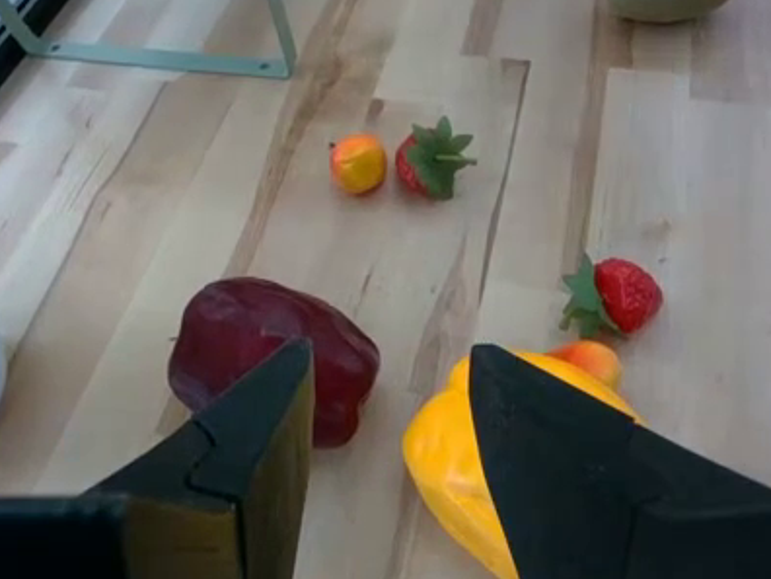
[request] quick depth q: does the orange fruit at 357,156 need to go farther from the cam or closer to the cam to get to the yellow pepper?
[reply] closer
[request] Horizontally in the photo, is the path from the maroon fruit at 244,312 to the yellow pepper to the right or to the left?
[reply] right
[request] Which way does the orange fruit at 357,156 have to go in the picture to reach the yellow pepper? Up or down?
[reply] down
